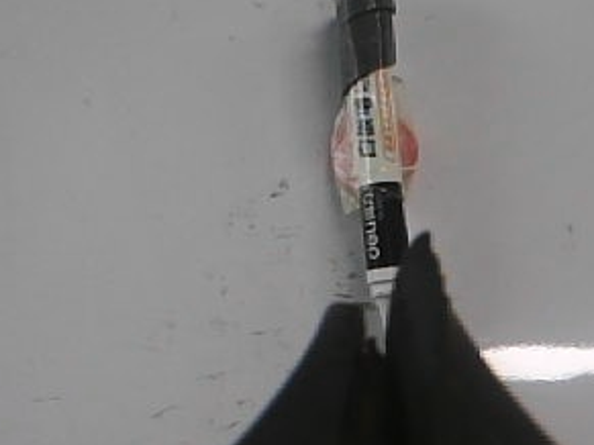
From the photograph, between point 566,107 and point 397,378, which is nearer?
point 397,378

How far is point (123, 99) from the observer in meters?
0.379

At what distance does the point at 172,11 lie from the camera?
386mm

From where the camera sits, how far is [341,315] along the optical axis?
0.119 meters

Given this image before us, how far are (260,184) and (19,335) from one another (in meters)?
0.098

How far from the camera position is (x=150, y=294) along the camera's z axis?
1.187 ft

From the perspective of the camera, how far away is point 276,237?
1.184ft

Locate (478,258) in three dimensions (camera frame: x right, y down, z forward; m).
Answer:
(0.065, 0.013, 0.355)

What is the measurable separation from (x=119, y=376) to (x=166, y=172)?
0.073m

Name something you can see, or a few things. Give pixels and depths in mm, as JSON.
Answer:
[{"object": "slim black marker pen", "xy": [370, 121], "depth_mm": 337}]

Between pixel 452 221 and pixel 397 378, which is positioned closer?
pixel 397 378

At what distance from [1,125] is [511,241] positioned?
0.632 feet

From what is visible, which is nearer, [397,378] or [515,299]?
[397,378]

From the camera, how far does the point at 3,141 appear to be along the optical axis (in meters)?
0.381

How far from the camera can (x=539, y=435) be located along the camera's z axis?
0.089 meters

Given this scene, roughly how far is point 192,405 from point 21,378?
6.0 centimetres

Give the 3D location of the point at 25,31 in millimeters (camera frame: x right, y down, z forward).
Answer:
(-103, -73, 391)

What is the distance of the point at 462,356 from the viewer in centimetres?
10.1
